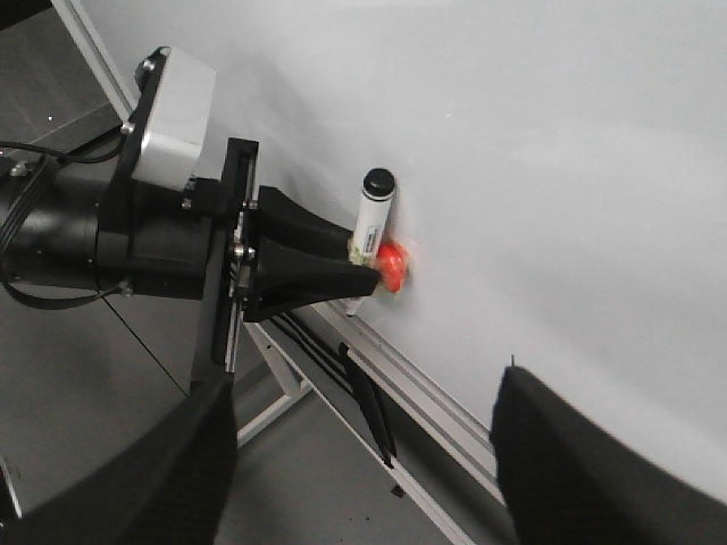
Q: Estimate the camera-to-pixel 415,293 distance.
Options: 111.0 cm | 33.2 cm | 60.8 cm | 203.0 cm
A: 33.2 cm
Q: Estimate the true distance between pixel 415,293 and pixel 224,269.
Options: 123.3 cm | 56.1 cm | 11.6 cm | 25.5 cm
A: 11.6 cm
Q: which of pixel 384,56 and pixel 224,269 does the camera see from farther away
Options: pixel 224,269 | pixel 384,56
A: pixel 224,269
